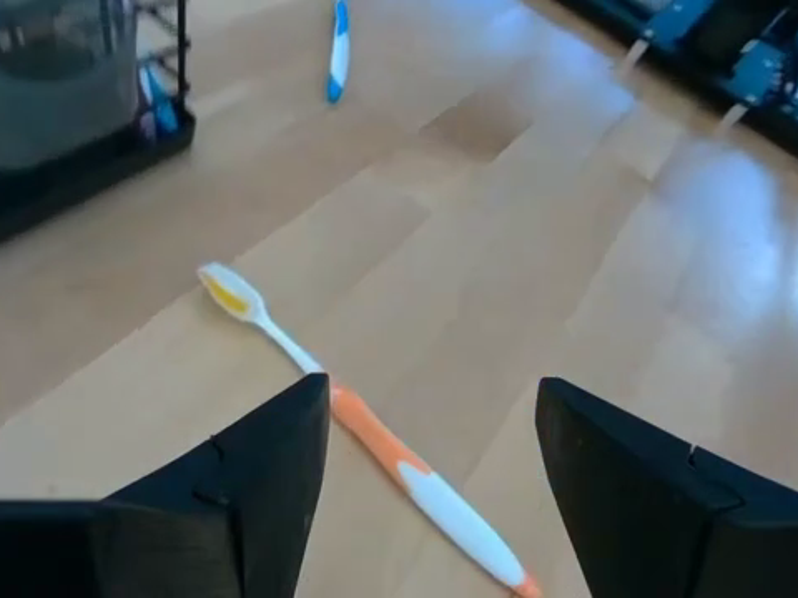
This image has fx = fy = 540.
In this image, the depth of the orange-and-white toothbrush at (x=379, y=457) is roughly 8 inches.
In the wrist camera view, aligning the jaws with the orange-and-white toothbrush at (x=379, y=457) takes a move of 0 inches to the left and 3 inches down.
